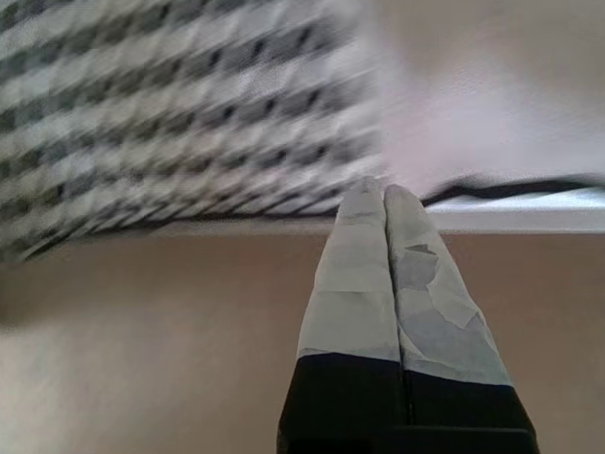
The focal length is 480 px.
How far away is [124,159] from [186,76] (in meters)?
0.06

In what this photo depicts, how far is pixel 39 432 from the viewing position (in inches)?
21.37

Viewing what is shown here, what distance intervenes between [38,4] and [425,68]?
184mm

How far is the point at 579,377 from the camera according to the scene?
0.31m

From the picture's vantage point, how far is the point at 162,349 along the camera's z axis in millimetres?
467

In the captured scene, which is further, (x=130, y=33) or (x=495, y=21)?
(x=130, y=33)

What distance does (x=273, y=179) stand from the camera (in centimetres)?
21.0

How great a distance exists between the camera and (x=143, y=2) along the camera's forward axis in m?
0.20

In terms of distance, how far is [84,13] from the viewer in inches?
8.52

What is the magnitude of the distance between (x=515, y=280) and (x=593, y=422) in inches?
4.17

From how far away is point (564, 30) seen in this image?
5.03 inches

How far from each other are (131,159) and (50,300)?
1.192ft

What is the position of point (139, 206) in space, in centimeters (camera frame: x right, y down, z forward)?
(-8.3, -1.0, 25.2)

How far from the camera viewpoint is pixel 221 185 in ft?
0.73

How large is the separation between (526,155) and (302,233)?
9.92 inches

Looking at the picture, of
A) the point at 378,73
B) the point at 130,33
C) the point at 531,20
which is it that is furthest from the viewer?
the point at 130,33

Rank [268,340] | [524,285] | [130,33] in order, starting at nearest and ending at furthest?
[130,33] → [524,285] → [268,340]

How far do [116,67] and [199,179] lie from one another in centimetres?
6.1

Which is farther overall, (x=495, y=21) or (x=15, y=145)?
(x=15, y=145)

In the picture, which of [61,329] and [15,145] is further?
[61,329]

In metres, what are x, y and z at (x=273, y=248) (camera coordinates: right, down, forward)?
(-0.024, 0.019, 0.409)

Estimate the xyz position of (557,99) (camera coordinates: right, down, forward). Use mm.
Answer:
(77, -38, 139)

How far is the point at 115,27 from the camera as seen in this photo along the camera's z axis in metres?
0.21
